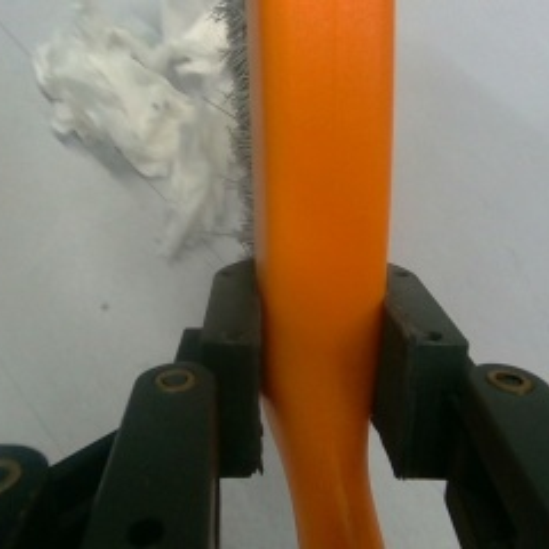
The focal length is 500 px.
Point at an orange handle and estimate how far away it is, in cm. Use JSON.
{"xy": [319, 40], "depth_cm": 7.7}
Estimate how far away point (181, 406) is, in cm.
6.6
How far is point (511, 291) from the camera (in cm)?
19.2
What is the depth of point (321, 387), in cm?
8.9
